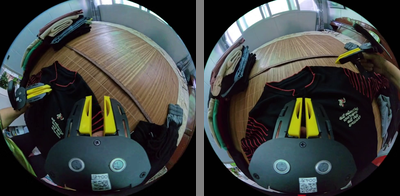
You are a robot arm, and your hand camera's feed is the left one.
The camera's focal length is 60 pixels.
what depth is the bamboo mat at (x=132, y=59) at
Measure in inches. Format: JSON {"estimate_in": 6.6}
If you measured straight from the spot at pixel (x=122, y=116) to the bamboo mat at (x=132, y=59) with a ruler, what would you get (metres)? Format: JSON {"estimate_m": 0.226}
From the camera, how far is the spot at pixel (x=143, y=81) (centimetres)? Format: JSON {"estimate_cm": 15.2}
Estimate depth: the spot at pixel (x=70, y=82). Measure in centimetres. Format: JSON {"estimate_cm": 16.7}
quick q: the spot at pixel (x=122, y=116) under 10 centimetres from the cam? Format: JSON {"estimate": true}
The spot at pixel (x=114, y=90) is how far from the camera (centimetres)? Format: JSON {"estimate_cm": 15.9}
